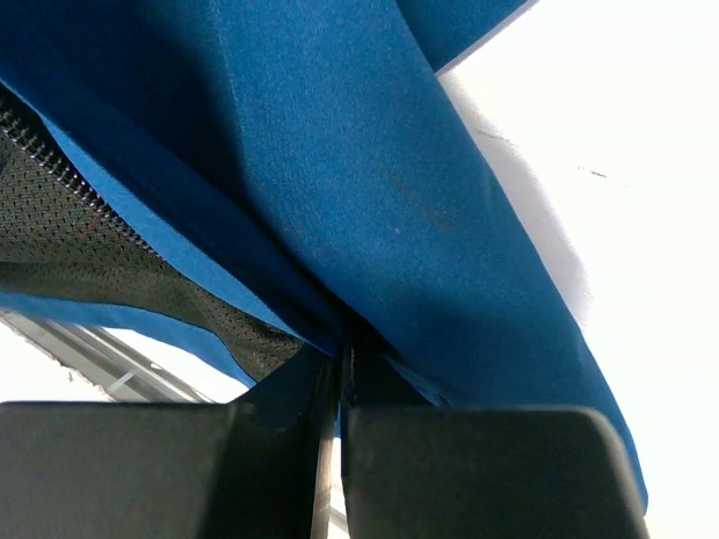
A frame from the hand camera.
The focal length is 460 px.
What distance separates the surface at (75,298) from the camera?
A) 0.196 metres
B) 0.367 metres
A
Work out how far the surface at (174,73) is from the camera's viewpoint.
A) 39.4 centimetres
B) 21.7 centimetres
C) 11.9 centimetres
C
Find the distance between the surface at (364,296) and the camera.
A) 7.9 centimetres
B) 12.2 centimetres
B
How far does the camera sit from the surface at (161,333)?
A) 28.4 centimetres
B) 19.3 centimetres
B
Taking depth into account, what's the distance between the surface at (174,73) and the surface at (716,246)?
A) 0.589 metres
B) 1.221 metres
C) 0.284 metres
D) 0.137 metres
D
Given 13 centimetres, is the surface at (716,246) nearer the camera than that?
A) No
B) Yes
B
